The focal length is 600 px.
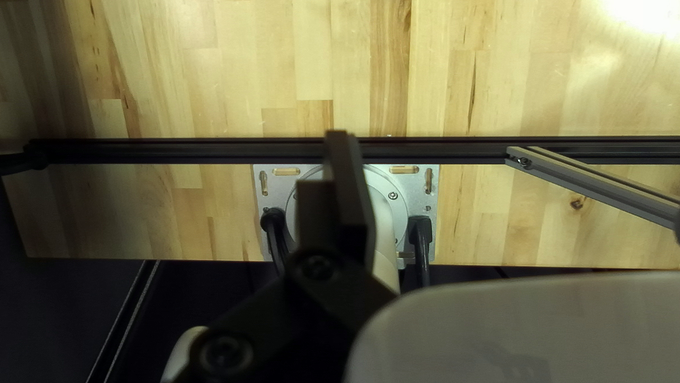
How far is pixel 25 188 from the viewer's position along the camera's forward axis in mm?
636

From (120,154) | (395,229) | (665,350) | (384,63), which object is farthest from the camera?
(395,229)

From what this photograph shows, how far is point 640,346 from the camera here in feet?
0.245

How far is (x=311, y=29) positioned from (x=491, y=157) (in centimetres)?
20.9

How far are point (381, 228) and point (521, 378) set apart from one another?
456 millimetres

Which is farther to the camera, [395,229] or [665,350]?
[395,229]

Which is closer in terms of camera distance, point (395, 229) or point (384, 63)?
point (384, 63)

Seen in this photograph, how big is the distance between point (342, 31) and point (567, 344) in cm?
49.1

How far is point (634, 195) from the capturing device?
497mm

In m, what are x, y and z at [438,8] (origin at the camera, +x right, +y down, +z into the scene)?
(0.085, -0.160, 0.525)

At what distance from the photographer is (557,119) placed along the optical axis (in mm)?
579

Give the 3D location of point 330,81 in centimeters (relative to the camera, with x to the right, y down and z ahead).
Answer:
(-1.0, -10.4, 56.3)

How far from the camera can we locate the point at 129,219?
2.144 ft

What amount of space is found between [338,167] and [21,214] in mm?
644

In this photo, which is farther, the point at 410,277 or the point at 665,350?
the point at 410,277

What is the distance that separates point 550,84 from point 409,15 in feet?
0.476

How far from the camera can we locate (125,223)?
65.6 centimetres

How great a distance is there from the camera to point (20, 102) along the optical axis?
1.905 ft

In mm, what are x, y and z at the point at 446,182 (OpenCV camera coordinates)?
(106, -10, 615)

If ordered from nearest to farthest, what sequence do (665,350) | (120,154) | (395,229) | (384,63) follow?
1. (665,350)
2. (384,63)
3. (120,154)
4. (395,229)

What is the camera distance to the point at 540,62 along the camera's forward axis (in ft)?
1.804

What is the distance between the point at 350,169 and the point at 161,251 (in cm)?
59.3

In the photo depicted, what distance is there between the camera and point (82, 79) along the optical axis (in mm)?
566
